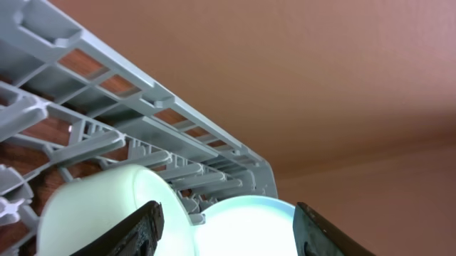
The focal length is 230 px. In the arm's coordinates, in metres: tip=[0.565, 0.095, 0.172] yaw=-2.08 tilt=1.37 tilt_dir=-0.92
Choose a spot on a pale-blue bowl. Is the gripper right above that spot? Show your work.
Pale-blue bowl: pixel (86, 209)
Where the gripper would land: (59, 239)
Error right in the image: about 0.003 m
Error up in the image: about 0.017 m
Image right, in the arm's axes = (cos(yaw), sin(yaw)) = (cos(-2.08), sin(-2.08)) = (-0.487, -0.873)
Image up, in the arm's axes = (-sin(yaw), cos(yaw)) = (0.873, -0.487)
Move = error right * image right + error up * image up = 0.003 * (-0.487, -0.873) + 0.017 * (0.873, -0.487) = (0.013, -0.011) m
Target = tip + move = (0.565, 0.095) + (0.013, -0.011) = (0.578, 0.084) m
Distance to move = sqrt(0.013^2 + (-0.011)^2) = 0.017 m
Lined up (within 0.02 m)? 0.017 < 0.02, so yes
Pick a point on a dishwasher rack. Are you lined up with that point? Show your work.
Dishwasher rack: pixel (107, 79)
Where the gripper would land: (59, 239)
Error right in the image: about -0.023 m, ignoring height (the point only appears right of the landing spot because of the viewpoint)
Error up in the image: about 0.114 m
Image right, in the arm's axes = (cos(yaw), sin(yaw)) = (cos(-2.08), sin(-2.08)) = (-0.487, -0.873)
Image up, in the arm's axes = (-sin(yaw), cos(yaw)) = (0.873, -0.487)
Move = error right * image right + error up * image up = -0.023 * (-0.487, -0.873) + 0.114 * (0.873, -0.487) = (0.111, -0.035) m
Target = tip + move = (0.565, 0.095) + (0.111, -0.035) = (0.676, 0.060) m
Distance to move = sqrt(0.111^2 + (-0.035)^2) = 0.116 m
Lined up (within 0.02 m)? 0.116 >= 0.02, so no
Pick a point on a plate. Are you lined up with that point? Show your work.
Plate: pixel (246, 227)
Where the gripper would land: (59, 239)
Error right in the image: about 0.177 m
Error up in the image: about 0.046 m
Image right, in the arm's axes = (cos(yaw), sin(yaw)) = (cos(-2.08), sin(-2.08)) = (-0.487, -0.873)
Image up, in the arm's axes = (-sin(yaw), cos(yaw)) = (0.873, -0.487)
Move = error right * image right + error up * image up = 0.177 * (-0.487, -0.873) + 0.046 * (0.873, -0.487) = (-0.046, -0.177) m
Target = tip + move = (0.565, 0.095) + (-0.046, -0.177) = (0.519, -0.082) m
Distance to move = sqrt((-0.046)^2 + (-0.177)^2) = 0.183 m
Lined up (within 0.02 m)? 0.183 >= 0.02, so no
